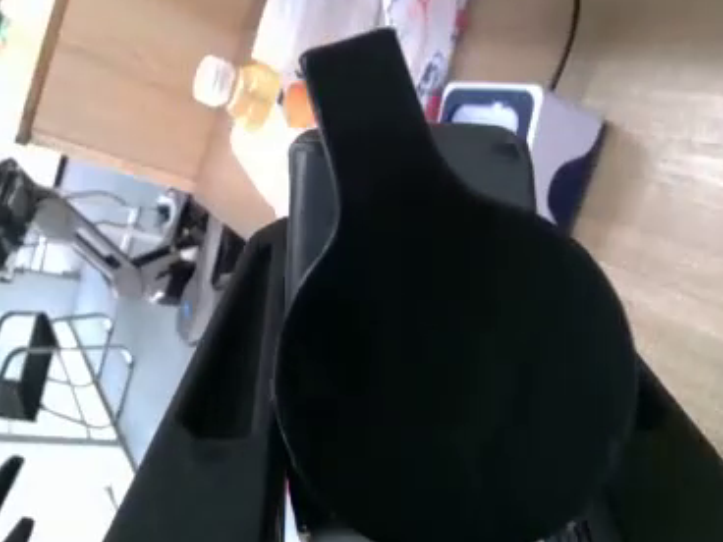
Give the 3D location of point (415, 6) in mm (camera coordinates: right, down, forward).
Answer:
(42, -206, 500)

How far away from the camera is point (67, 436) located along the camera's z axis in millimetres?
3170

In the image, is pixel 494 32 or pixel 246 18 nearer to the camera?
pixel 494 32

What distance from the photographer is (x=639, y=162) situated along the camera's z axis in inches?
16.01

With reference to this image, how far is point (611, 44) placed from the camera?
17.51 inches

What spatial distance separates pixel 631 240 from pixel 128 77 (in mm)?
739

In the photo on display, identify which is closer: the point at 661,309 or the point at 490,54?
the point at 661,309

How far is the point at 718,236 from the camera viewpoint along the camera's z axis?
0.358m

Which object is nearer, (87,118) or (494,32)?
(494,32)

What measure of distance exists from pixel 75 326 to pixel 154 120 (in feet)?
10.465

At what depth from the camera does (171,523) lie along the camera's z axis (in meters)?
0.071

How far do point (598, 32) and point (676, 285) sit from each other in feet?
0.646

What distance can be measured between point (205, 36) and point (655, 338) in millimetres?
769

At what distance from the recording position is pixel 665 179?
0.390 meters

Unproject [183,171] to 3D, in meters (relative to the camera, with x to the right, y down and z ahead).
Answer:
(-0.271, -0.152, 0.968)

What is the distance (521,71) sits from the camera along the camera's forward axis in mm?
505

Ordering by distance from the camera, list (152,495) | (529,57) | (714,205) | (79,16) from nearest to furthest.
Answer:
(152,495) < (714,205) < (529,57) < (79,16)

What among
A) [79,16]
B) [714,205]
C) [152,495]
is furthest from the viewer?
[79,16]

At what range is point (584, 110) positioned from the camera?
0.413m

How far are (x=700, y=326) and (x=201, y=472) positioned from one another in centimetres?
34.4

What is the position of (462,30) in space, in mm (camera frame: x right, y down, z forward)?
(90, -214, 574)

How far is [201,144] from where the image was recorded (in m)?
0.965

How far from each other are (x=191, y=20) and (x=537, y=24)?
57.0cm
